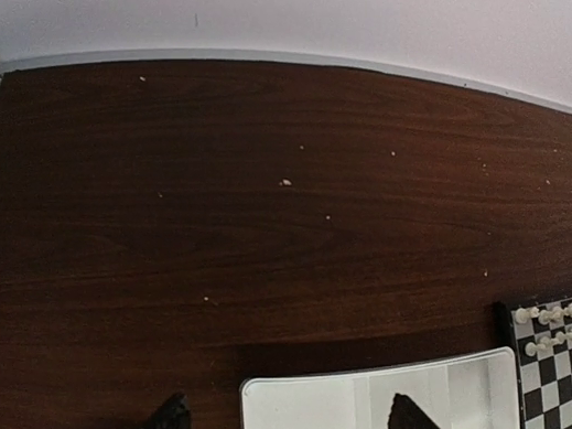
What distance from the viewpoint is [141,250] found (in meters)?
0.32

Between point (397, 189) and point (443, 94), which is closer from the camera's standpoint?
point (397, 189)

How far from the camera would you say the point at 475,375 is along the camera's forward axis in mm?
330

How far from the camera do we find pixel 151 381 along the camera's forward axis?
280 mm

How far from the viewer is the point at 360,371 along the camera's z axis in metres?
0.30

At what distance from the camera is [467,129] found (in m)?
0.47

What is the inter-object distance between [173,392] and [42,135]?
0.994 feet

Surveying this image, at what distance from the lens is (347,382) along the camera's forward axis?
0.31m

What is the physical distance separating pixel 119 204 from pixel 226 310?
144 millimetres

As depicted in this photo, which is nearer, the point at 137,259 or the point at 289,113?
the point at 137,259

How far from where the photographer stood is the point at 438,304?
1.171ft

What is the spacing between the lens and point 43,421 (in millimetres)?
242

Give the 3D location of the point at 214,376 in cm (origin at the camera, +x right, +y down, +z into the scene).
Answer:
(-6.1, 13.8, 29.2)

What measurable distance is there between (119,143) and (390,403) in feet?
1.22

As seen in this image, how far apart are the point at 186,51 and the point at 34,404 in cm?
42.8

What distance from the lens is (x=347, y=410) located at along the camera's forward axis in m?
0.30

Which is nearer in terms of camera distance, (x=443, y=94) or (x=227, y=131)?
(x=227, y=131)

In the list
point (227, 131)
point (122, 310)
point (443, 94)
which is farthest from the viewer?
point (443, 94)

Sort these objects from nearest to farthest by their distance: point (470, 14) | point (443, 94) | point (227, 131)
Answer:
1. point (227, 131)
2. point (470, 14)
3. point (443, 94)

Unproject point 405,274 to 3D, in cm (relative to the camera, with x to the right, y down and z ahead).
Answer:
(12.2, 6.1, 36.4)

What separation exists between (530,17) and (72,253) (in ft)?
2.12

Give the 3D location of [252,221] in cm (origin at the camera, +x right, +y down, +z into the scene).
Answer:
(-3.2, 0.6, 35.4)

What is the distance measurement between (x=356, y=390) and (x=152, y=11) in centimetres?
46.2
